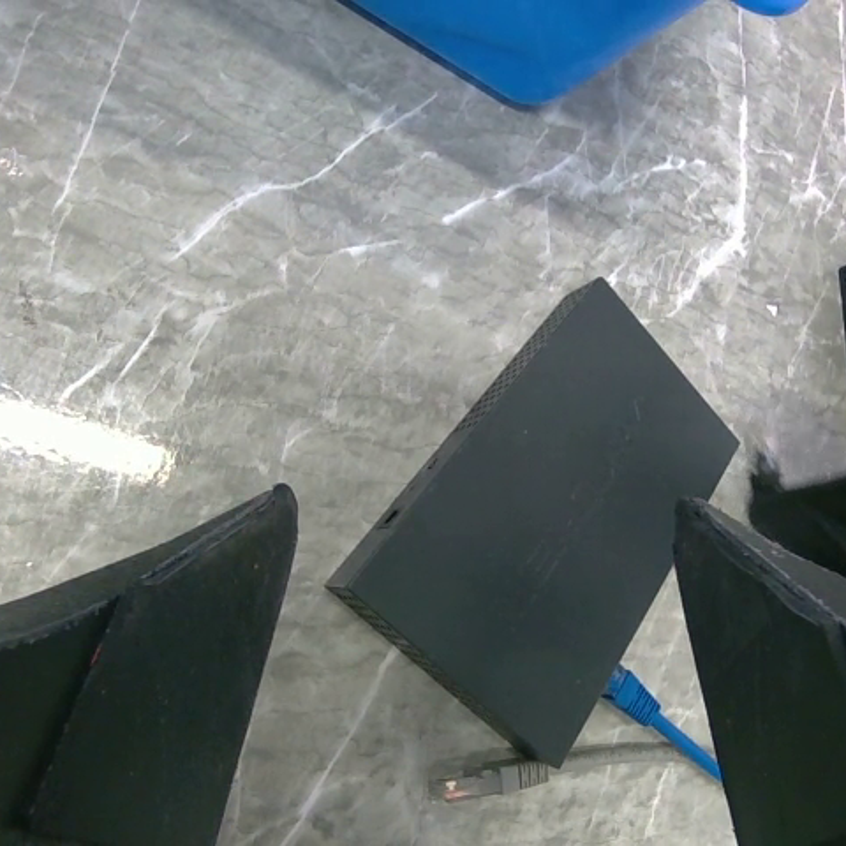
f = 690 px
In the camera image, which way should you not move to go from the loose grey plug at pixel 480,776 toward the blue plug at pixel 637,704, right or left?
left
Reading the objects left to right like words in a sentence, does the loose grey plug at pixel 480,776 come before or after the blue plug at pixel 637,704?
before
